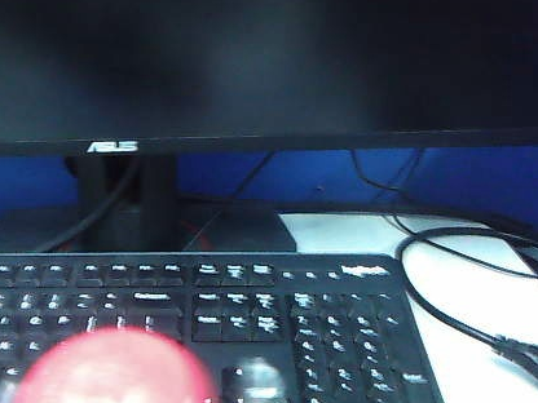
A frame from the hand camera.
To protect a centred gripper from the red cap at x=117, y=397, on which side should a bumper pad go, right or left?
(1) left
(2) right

1

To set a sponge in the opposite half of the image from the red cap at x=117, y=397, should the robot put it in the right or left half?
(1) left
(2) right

2

